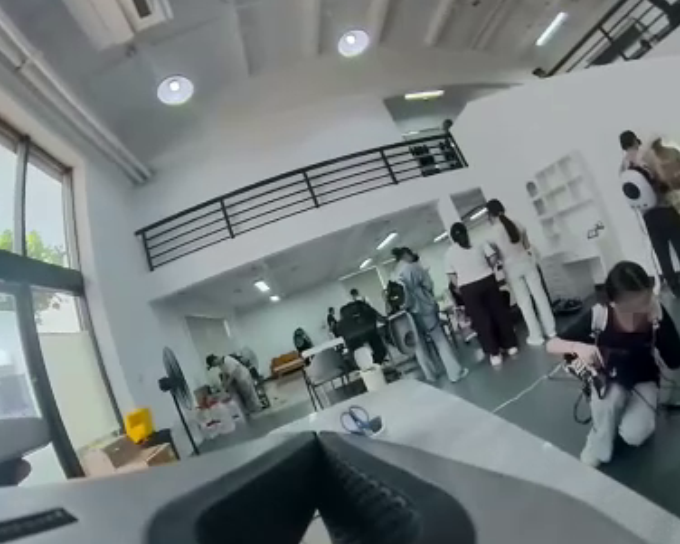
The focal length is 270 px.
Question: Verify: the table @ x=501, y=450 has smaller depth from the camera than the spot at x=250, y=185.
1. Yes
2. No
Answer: 1

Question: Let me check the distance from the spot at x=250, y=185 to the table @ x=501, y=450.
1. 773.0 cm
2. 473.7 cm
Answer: 2

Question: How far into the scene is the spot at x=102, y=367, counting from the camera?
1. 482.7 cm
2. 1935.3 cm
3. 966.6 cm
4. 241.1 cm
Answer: 4

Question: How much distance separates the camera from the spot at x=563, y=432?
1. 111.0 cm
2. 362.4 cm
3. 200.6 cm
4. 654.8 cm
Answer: 1

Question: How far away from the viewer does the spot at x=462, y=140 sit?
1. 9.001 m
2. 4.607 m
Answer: 2

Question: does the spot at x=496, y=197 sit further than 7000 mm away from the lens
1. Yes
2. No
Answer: 2

